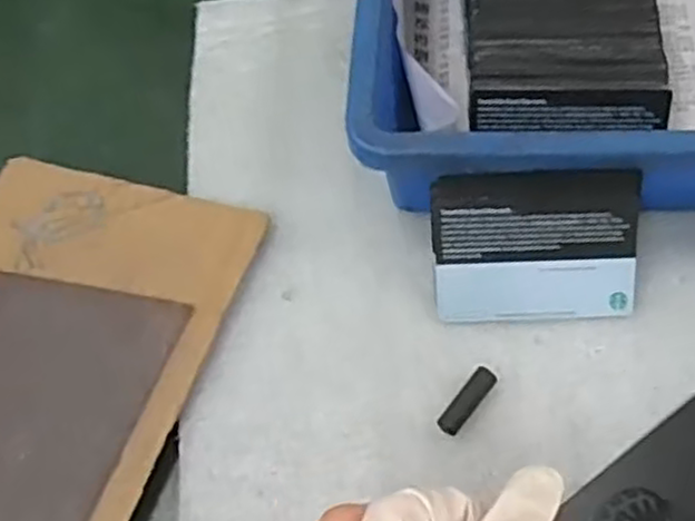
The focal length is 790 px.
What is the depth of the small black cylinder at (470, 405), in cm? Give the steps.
Edge pixels: (490, 370), (442, 432)
True size ≈ 3.2 cm
Apparent size = sqrt((490 - 442)^2 + (432 - 370)^2) = 78 px
Distance = focal length * true size / apparent size = 790 * 3.2 / 78 = 32.4 cm
